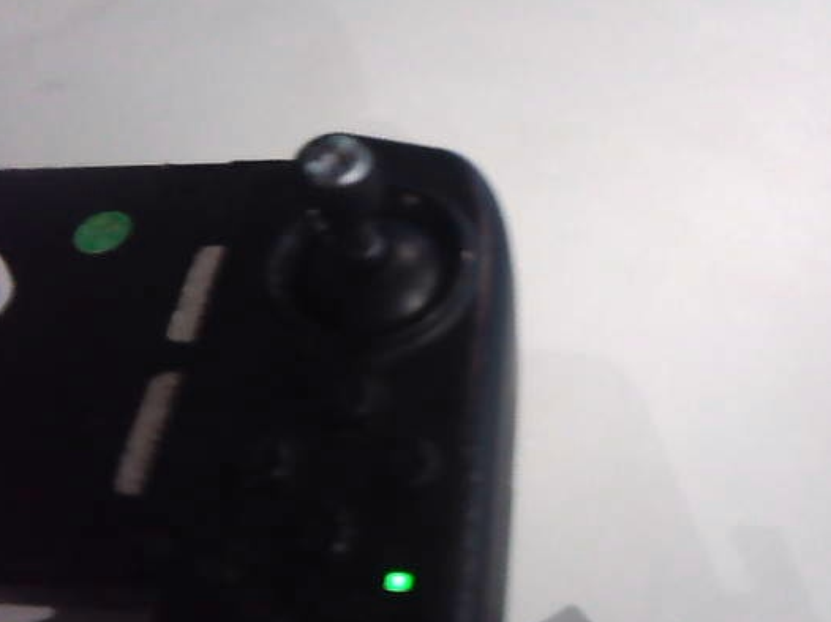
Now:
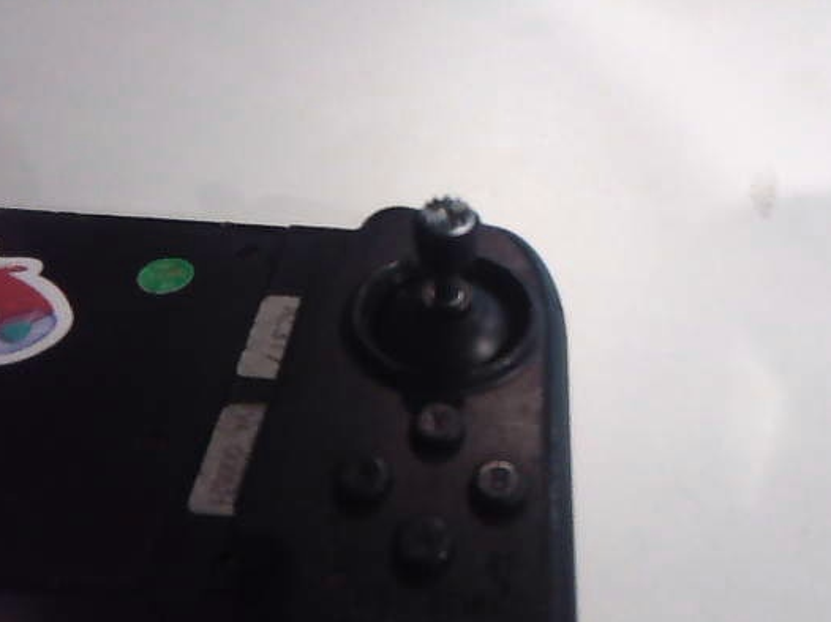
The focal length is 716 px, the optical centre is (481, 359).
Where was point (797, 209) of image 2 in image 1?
out of view
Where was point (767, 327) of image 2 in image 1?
out of view
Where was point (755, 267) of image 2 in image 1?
out of view
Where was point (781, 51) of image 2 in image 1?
out of view
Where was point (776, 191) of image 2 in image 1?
out of view
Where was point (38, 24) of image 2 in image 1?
out of view
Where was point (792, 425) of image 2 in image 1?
out of view
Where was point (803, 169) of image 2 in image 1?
out of view
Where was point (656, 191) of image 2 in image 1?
out of view
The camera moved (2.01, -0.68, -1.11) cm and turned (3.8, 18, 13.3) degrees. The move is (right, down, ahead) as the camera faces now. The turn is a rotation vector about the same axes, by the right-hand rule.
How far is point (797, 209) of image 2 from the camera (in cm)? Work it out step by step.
Match in image 1: out of view, so can't triangulate
Estimated depth ≈ 19.2 cm
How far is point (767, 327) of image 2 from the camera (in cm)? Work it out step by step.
Match in image 1: out of view, so can't triangulate
Estimated depth ≈ 17.0 cm
